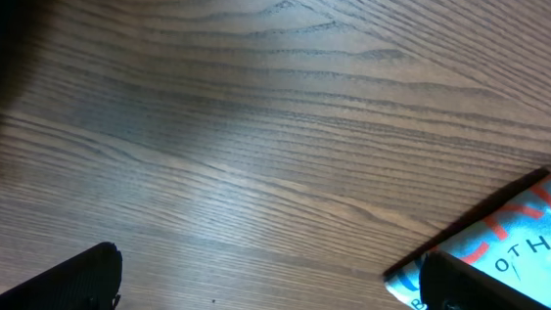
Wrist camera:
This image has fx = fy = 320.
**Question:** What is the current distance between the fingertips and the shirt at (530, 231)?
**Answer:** 0.266 metres

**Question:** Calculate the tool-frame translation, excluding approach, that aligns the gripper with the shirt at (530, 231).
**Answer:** right by 0.210 metres, down by 0.101 metres

